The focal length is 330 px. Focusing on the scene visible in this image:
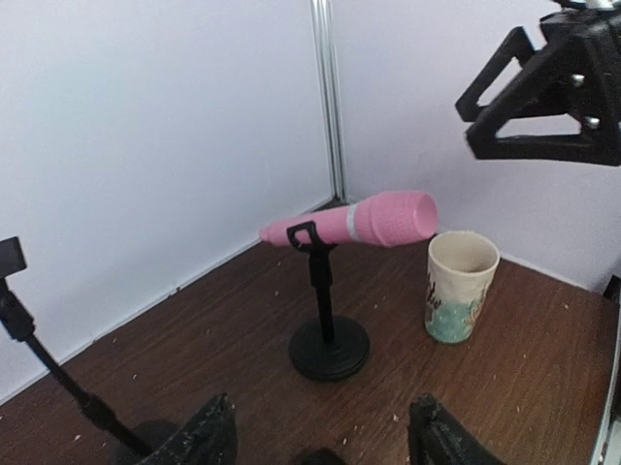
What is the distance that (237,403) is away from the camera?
1.258ft

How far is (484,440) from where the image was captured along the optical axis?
296mm

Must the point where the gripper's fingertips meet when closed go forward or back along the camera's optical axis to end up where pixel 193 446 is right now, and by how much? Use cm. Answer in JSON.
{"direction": "back", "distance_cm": 3.1}

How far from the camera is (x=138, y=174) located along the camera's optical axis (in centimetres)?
50.5

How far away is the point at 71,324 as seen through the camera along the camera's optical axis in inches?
18.47

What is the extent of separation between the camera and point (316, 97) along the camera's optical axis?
29.29 inches

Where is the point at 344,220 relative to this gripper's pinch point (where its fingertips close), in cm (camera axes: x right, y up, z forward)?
(2.1, 7.2, 18.6)

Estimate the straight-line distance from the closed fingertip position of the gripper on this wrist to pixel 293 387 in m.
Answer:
0.34

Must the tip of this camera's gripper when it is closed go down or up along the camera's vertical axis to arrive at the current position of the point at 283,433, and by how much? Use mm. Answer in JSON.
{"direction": "down", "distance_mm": 176}

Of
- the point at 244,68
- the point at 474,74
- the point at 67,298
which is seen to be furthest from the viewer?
the point at 244,68

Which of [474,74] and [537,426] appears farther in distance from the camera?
[474,74]

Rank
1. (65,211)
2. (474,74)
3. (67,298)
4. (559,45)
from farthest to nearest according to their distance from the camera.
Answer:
(474,74)
(67,298)
(65,211)
(559,45)

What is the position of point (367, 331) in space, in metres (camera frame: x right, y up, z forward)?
(0.071, -0.133, 0.468)

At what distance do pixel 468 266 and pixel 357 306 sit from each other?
0.18 metres

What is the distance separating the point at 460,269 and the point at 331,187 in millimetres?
506

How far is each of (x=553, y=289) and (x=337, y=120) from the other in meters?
0.62

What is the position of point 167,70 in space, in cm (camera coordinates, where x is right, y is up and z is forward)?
(-26.7, 30.3, 47.8)

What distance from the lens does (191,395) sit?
395 millimetres

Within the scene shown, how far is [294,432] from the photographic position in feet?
1.13

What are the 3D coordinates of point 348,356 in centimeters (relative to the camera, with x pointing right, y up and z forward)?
(3.9, -15.1, 41.0)

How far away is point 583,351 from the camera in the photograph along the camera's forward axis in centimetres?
35.8

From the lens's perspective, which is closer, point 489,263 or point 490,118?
point 490,118

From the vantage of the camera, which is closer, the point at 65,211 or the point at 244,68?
the point at 65,211

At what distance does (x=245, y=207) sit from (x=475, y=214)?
0.50m

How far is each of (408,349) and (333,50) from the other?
0.67m

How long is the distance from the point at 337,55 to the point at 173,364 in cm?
73.4

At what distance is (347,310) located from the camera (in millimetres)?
510
